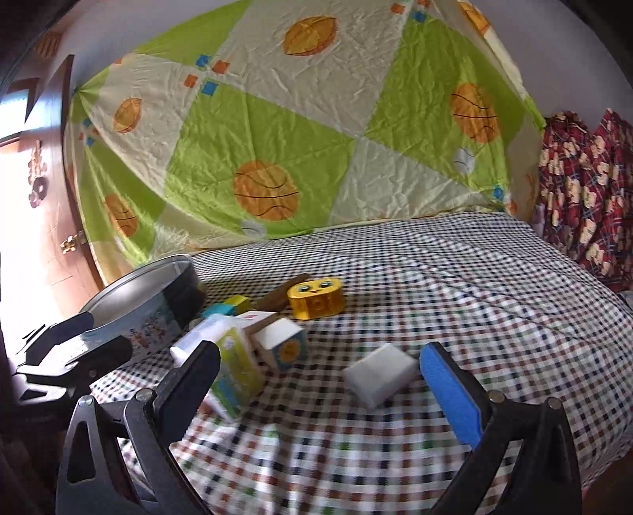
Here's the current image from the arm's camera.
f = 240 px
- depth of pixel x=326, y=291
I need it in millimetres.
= 270
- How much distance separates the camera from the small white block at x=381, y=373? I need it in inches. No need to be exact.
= 6
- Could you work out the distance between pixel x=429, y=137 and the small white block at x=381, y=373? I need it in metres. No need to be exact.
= 0.52
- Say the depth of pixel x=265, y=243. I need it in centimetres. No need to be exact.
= 61
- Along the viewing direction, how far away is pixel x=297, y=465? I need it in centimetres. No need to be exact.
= 12
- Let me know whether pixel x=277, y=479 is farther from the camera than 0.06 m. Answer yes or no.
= Yes.
